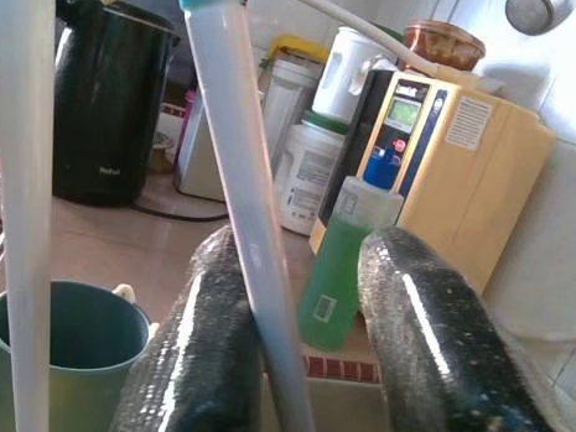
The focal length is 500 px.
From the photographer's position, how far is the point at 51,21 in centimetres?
7.4

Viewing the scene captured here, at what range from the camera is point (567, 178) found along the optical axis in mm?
562

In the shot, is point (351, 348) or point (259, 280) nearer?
point (259, 280)

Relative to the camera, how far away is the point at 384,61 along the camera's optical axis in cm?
71.8

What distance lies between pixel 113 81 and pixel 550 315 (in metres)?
0.588

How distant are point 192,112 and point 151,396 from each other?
83.6 centimetres

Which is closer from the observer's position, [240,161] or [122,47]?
[240,161]

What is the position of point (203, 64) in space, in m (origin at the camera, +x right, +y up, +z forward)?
(-0.011, 0.020, 0.065)

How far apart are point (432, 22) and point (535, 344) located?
0.411 meters

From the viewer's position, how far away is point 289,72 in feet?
3.251

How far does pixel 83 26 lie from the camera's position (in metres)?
0.613

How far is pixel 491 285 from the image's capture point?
622 mm

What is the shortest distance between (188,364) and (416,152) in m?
0.501

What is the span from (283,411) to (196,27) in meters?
0.056

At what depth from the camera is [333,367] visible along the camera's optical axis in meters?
0.492

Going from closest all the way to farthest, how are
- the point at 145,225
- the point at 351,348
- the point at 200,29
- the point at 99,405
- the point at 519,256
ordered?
the point at 200,29
the point at 99,405
the point at 351,348
the point at 519,256
the point at 145,225

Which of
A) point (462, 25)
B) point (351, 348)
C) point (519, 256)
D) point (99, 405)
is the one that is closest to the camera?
point (99, 405)

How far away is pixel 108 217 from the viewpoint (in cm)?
65.5

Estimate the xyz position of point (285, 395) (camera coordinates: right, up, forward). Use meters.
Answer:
(0.000, -0.027, 0.074)

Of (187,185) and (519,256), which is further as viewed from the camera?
(187,185)

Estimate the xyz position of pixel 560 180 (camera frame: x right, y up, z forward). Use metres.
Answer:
(0.309, 0.041, 0.569)

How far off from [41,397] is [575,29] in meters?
0.694

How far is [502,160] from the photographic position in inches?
21.17
